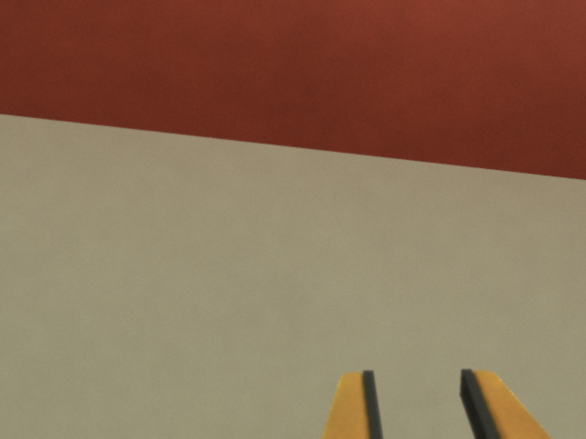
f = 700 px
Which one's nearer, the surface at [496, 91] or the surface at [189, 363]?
the surface at [189, 363]
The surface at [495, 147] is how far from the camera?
277mm
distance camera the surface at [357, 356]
167mm
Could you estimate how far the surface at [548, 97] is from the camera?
256mm
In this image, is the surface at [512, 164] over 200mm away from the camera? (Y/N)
Y
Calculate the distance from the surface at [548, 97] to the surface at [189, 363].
173mm
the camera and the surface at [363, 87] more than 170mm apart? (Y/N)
Y
